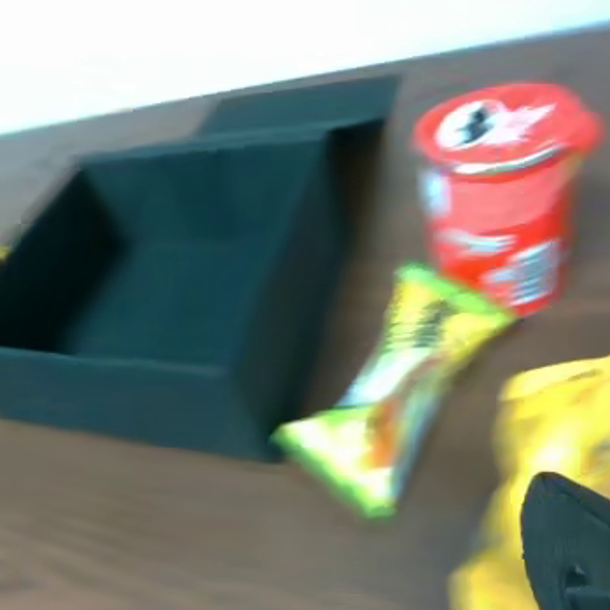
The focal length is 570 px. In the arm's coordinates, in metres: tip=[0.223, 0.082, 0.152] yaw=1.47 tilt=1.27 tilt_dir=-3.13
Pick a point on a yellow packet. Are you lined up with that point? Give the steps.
Yellow packet: pixel (577, 444)
Spot straight below the gripper: below the picture
Offset right in the picture ≈ 0.094 m
Offset up in the picture ≈ 0.087 m
Picture right, in the arm's axes = (cos(yaw), sin(yaw)) = (cos(1.47), sin(1.47)) = (0.101, 0.995)
Picture up, in the arm's axes = (-sin(yaw), cos(yaw)) = (-0.995, 0.101)
Move = offset right * picture right + offset up * picture up = 0.094 * (0.101, 0.995) + 0.087 * (-0.995, 0.101) = (-0.077, 0.102) m
Goal = tip + move = (0.223, 0.082) + (-0.077, 0.102) = (0.146, 0.184) m
Distance to move = sqrt((-0.077)^2 + 0.102^2) = 0.128 m
Lined up (within 0.02 m)? 0.128 >= 0.02, so no
